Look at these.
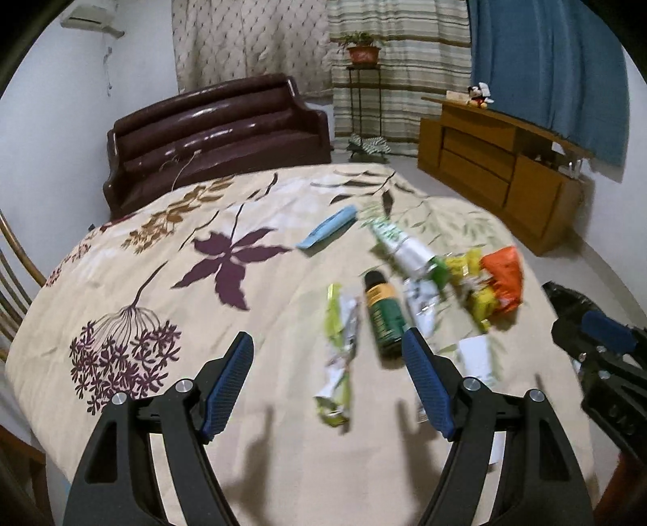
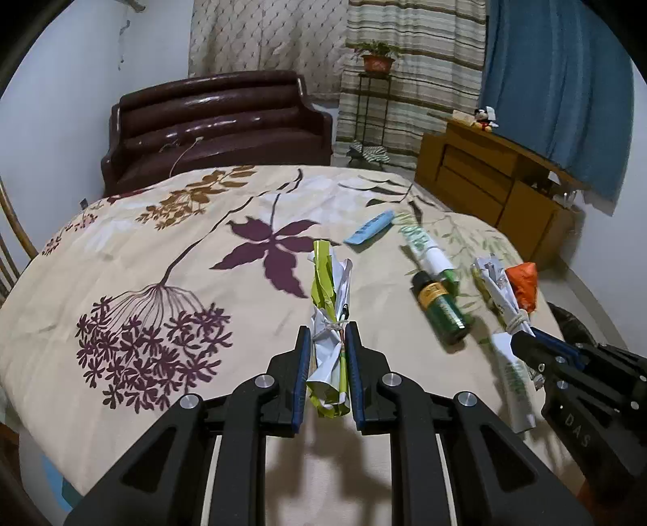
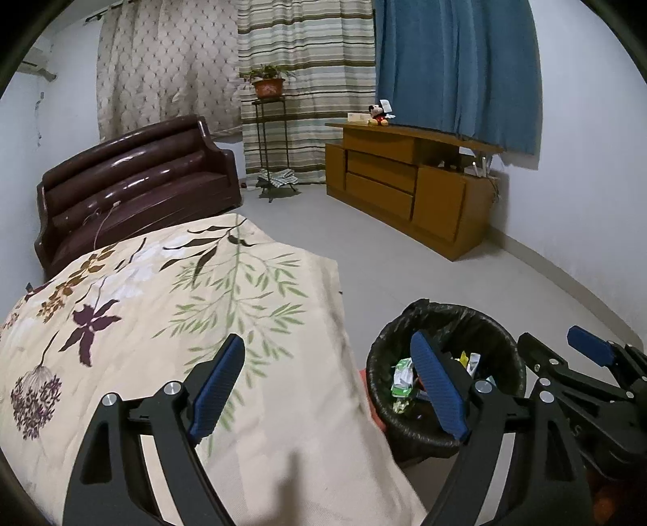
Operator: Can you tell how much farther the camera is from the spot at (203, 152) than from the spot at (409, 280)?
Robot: roughly 32.0 inches
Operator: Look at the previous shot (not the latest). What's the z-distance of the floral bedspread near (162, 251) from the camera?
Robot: roughly 9.2 inches
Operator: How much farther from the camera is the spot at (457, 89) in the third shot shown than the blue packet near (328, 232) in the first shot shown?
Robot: 38.9 inches
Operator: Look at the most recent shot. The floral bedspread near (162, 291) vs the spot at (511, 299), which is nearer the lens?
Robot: the floral bedspread near (162, 291)
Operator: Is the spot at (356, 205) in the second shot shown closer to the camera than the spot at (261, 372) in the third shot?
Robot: no
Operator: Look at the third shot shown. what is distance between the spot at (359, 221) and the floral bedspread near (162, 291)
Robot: roughly 63.6 inches
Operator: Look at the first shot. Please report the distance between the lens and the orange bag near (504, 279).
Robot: roughly 6.3 inches
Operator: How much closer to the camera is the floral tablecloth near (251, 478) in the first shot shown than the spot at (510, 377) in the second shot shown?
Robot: 1.8 inches
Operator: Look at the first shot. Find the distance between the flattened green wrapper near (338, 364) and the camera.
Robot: roughly 6.0 inches
